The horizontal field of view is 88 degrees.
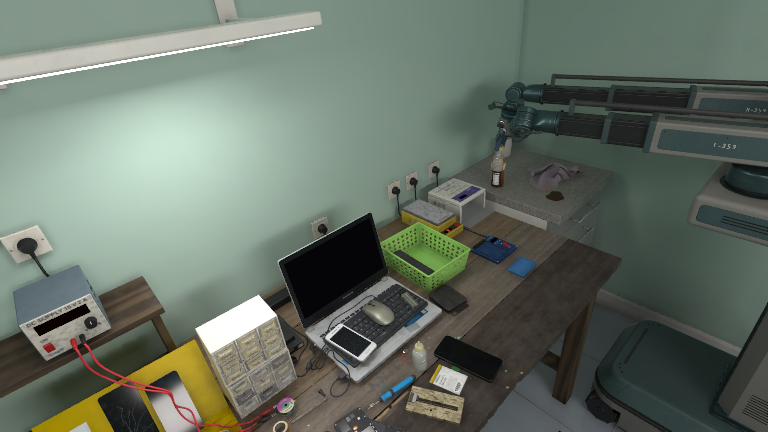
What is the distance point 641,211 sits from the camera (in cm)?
184.2

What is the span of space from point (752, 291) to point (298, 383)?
185.3 centimetres

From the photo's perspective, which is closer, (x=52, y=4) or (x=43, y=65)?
(x=43, y=65)

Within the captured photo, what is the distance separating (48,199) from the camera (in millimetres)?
881

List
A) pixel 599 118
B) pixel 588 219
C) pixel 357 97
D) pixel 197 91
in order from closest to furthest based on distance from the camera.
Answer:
pixel 197 91 → pixel 599 118 → pixel 357 97 → pixel 588 219

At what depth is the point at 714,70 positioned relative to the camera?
145.0cm

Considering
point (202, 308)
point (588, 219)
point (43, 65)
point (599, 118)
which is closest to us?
point (43, 65)

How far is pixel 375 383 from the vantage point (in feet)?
3.331

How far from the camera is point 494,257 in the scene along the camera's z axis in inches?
54.74

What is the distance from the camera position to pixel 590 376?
1.822 meters

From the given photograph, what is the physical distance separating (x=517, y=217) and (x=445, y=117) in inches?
20.74

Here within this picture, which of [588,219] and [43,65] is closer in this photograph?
[43,65]

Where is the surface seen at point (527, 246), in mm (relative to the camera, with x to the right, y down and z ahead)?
(521, 111, 1447)

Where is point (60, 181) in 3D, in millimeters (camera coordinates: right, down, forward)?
(-718, -77, 885)

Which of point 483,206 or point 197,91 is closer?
point 197,91

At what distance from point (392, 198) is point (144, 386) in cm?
105.0

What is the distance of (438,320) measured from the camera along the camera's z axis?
1179mm

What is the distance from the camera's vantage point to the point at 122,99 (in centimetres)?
91.3

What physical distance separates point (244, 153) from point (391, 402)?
785 millimetres

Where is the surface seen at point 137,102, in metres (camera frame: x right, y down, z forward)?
(-0.578, -0.266, 0.935)

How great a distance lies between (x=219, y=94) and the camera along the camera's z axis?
1.055m

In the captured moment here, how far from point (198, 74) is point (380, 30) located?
62.7cm

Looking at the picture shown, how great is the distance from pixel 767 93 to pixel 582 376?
1.298 metres
